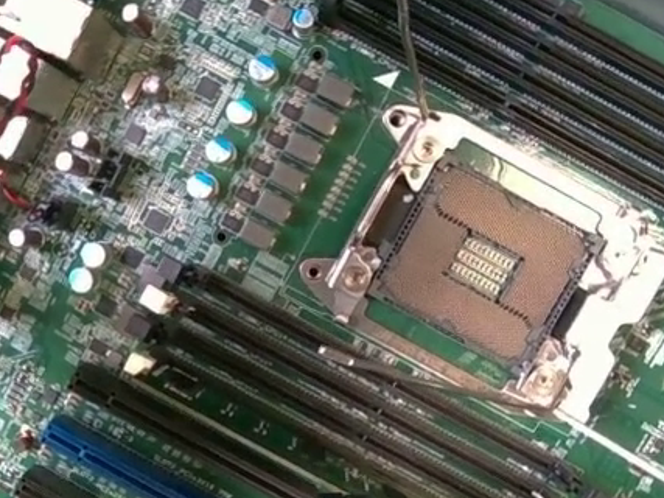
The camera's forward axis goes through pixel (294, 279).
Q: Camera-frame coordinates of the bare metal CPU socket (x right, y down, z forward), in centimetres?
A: (6.2, -0.5, 20.0)
